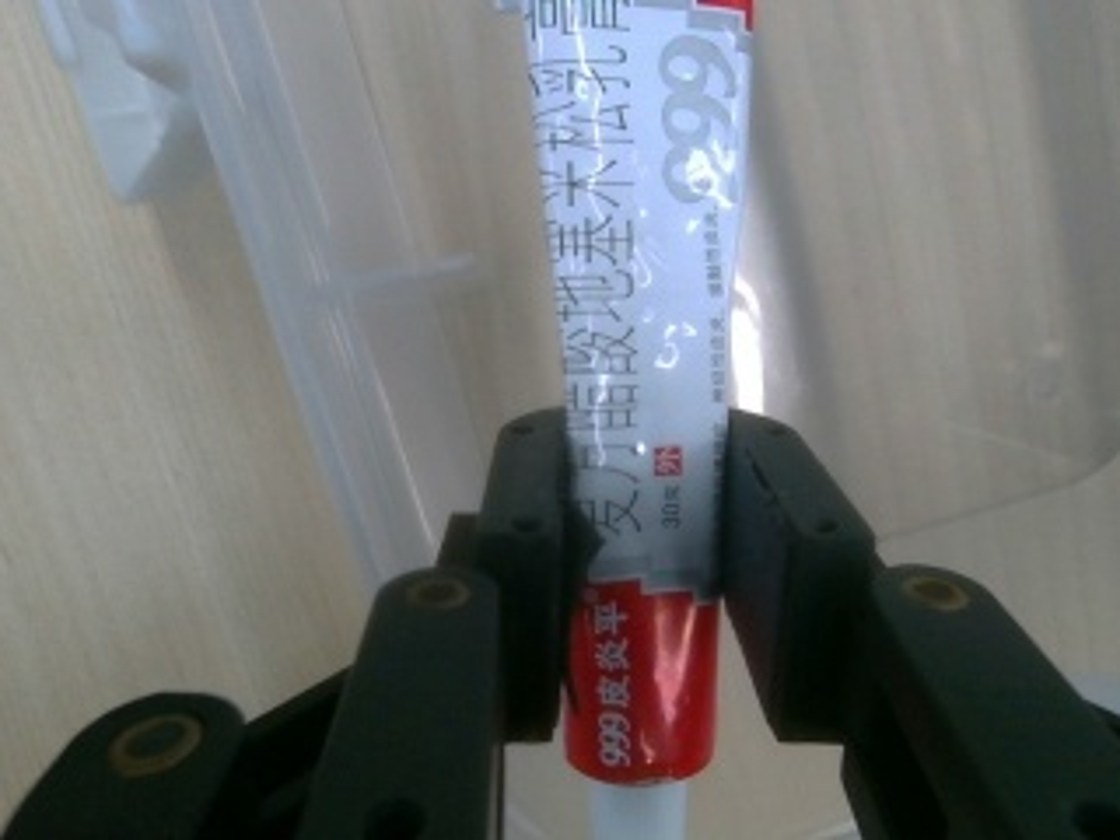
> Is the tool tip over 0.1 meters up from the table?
No
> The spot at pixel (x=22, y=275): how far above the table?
Its height is 0.000 meters.
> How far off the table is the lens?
The camera is at 0.194 meters.
